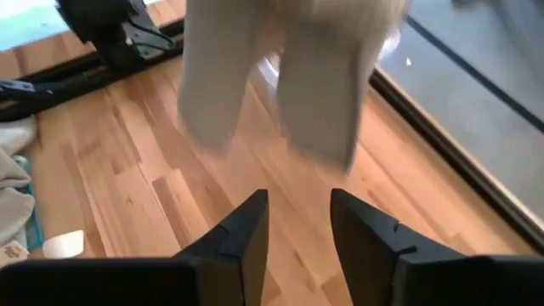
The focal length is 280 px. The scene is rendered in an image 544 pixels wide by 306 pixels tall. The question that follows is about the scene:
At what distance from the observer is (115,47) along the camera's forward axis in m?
0.455

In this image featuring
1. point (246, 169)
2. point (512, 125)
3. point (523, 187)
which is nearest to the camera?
point (246, 169)

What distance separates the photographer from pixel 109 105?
0.474m

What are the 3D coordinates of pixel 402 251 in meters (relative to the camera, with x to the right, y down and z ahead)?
(0.027, 0.021, 0.060)

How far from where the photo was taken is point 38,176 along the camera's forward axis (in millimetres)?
413

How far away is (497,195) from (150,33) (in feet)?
2.098

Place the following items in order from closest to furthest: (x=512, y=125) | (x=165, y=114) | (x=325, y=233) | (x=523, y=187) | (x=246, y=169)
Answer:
1. (x=325, y=233)
2. (x=246, y=169)
3. (x=165, y=114)
4. (x=523, y=187)
5. (x=512, y=125)

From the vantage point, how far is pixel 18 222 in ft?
1.168

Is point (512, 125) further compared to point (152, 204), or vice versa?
point (512, 125)

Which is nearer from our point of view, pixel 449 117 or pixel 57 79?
pixel 57 79

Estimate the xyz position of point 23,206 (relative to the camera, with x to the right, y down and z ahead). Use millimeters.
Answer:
(-343, 71, 367)

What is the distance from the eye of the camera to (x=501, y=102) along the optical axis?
1580 mm

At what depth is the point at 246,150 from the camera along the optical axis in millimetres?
440

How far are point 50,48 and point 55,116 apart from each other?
17.3 centimetres

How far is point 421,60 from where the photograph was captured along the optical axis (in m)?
1.708

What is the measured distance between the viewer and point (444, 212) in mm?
397

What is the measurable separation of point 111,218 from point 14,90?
0.253 metres

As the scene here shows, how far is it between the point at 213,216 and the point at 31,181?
28.3cm

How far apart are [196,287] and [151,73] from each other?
55.1 cm

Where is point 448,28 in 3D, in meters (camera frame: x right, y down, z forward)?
(1.153, -0.851, 1.843)

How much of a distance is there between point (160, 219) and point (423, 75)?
68.60 inches

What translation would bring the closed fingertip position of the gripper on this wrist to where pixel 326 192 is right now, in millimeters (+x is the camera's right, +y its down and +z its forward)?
(62, 38, 299)

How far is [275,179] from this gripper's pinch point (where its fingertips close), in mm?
308

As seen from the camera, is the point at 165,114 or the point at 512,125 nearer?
the point at 165,114

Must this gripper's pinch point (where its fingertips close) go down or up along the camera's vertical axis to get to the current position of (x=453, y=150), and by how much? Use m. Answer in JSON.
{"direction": "up", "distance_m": 0.025}

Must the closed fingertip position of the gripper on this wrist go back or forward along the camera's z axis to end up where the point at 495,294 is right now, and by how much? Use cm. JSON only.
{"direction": "back", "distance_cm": 7.4}

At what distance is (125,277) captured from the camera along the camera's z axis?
0.034 meters
